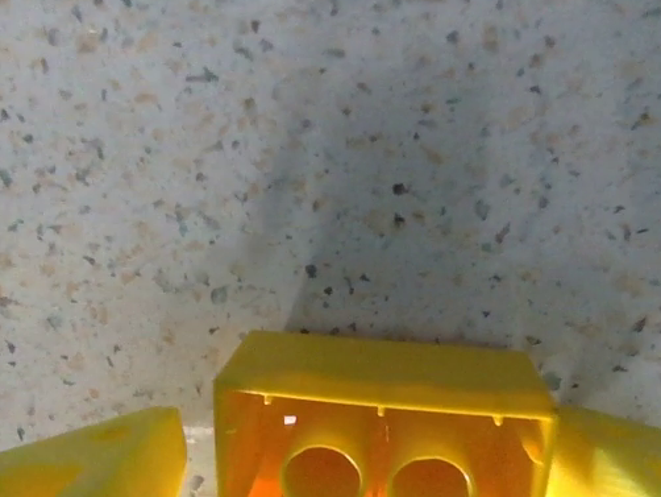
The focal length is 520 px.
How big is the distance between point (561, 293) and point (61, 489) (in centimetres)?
8.2

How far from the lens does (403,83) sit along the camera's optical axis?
0.272 ft

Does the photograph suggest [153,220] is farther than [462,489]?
Yes

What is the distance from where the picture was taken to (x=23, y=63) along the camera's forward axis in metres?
0.090

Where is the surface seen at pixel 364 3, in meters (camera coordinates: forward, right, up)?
(0.081, 0.005, 0.039)

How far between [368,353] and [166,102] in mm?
55

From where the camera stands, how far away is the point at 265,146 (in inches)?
3.47

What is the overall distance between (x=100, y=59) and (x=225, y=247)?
38 millimetres

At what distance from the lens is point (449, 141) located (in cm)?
8.4

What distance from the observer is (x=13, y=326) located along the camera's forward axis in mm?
103

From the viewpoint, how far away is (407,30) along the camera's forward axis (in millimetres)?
81

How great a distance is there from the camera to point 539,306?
8.8 centimetres

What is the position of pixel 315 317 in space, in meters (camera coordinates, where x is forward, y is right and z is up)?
(0.094, -0.003, -0.012)

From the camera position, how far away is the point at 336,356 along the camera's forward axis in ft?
0.276

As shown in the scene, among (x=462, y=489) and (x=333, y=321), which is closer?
(x=462, y=489)

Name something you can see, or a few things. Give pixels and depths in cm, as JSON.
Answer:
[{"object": "yellow brick", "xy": [382, 434], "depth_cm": 7.9}]
